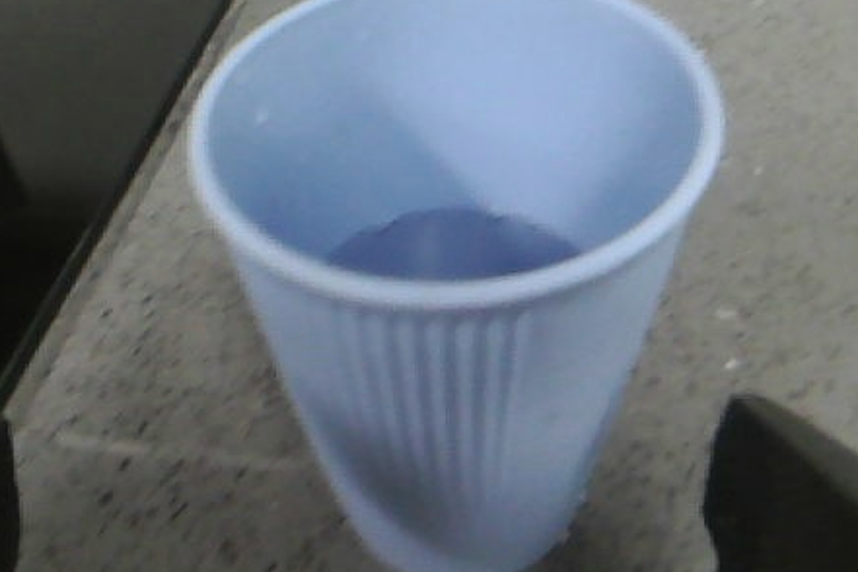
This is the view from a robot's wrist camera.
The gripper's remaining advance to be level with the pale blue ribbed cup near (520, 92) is 8.9 centimetres.
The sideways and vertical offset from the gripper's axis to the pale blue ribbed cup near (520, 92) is 3.1 centimetres right and 2.7 centimetres up.
